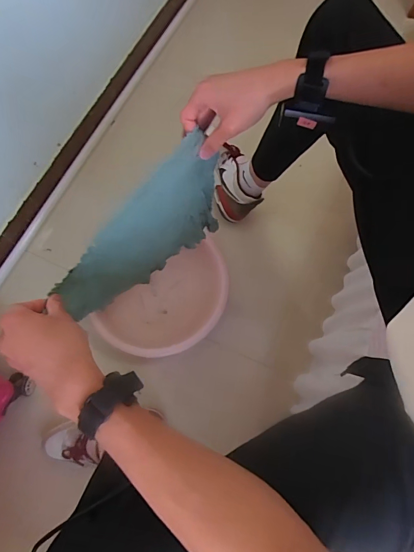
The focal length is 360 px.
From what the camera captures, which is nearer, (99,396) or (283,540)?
(283,540)

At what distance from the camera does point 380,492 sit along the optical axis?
0.370 m

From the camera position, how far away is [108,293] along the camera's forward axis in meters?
0.546

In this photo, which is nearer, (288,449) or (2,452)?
(288,449)

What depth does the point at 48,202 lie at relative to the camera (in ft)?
3.677

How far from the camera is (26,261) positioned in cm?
107.3

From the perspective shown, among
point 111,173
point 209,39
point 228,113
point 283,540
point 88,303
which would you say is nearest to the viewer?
point 283,540

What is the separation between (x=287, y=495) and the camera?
0.377m

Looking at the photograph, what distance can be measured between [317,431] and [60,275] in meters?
0.940

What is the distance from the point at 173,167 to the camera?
510mm

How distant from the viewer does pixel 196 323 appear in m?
1.005

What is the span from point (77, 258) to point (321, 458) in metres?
0.982

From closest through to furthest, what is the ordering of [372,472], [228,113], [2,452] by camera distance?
[372,472], [228,113], [2,452]

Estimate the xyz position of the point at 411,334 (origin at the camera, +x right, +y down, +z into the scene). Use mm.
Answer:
(193, 55, 344)

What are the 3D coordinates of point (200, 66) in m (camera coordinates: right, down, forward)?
(-0.029, -0.966, 1.677)

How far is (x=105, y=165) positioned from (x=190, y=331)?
66.8cm

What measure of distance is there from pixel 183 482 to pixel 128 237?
0.329m

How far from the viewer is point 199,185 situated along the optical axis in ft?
1.899

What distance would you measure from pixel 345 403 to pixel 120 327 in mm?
672

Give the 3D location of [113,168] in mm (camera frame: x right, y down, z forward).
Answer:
(-329, -380, 1285)

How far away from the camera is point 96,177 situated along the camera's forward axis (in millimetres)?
1238

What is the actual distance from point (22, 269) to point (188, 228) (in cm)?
66.1

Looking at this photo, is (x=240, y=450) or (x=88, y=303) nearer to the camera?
(x=240, y=450)
